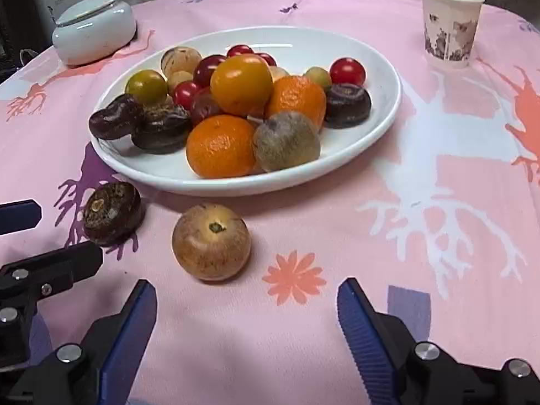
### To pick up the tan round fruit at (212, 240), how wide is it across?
4.1 centimeters wide.

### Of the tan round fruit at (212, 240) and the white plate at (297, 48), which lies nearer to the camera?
Looks like the tan round fruit.

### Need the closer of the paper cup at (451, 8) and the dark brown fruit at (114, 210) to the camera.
The dark brown fruit is closer.

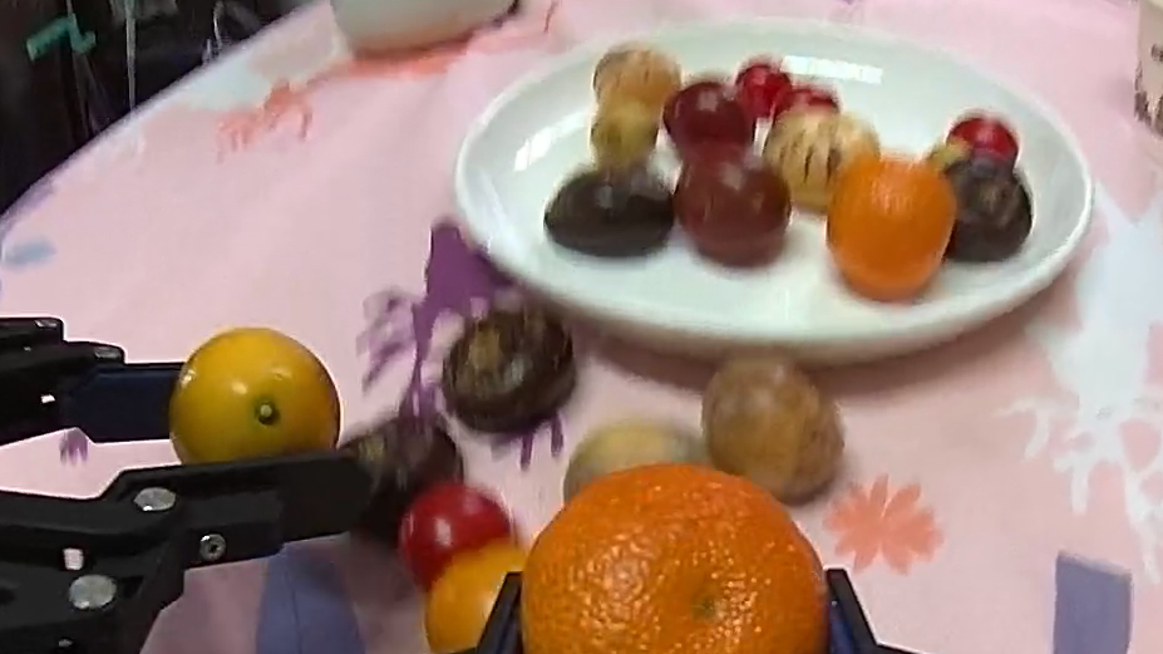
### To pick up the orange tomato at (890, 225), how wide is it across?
4.0 centimeters wide.

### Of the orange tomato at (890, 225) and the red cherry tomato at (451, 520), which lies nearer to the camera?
Looks like the red cherry tomato.

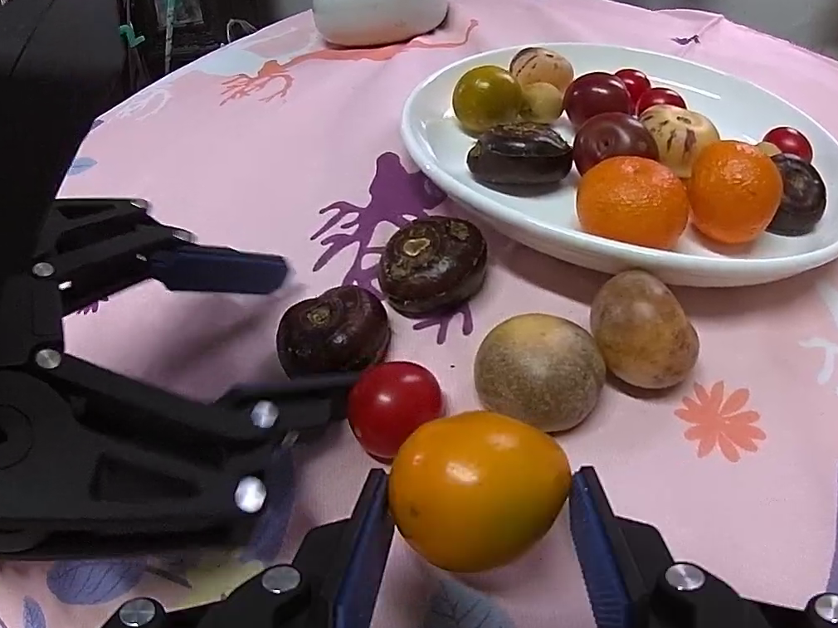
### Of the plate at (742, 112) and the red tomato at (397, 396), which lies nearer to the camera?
Looks like the red tomato.

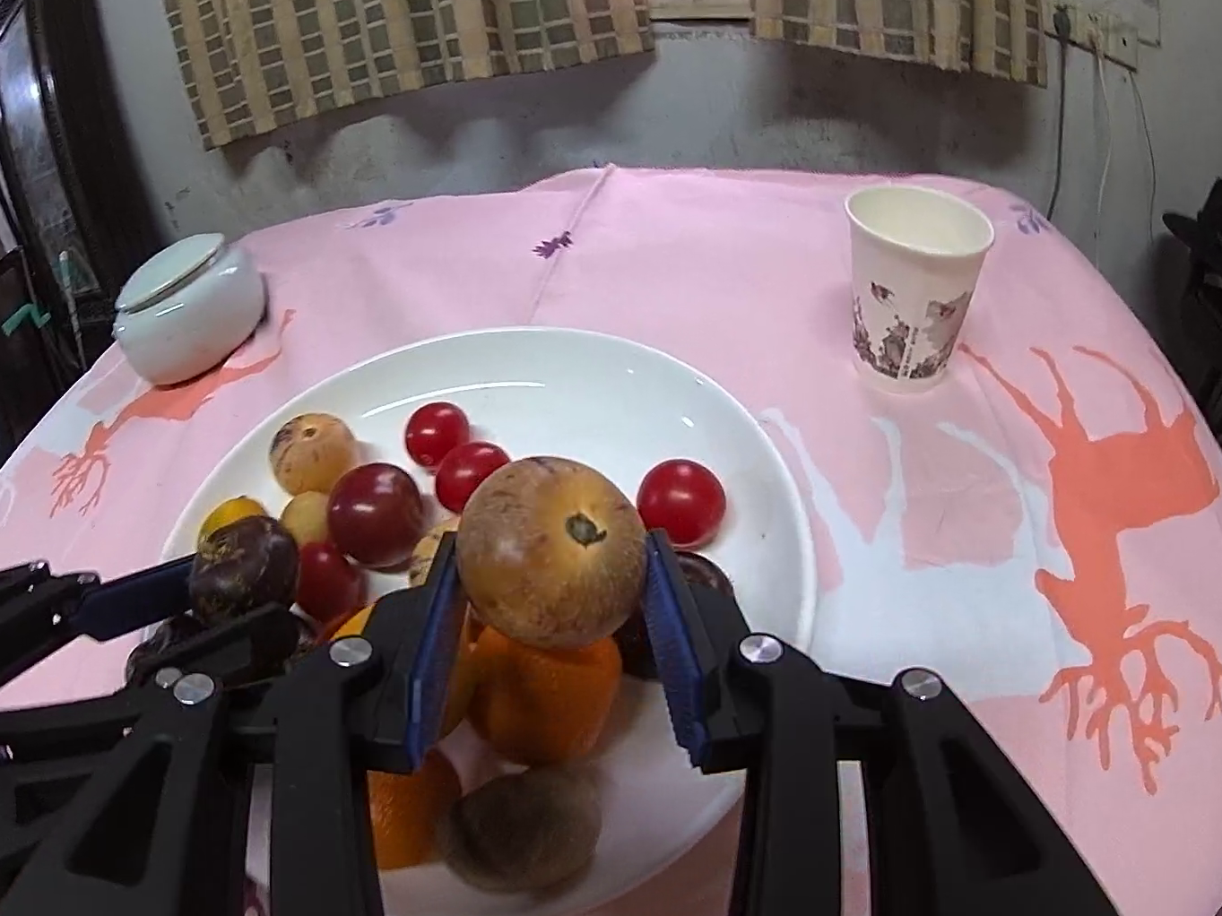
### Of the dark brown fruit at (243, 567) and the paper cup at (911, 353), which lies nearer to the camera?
Looks like the dark brown fruit.

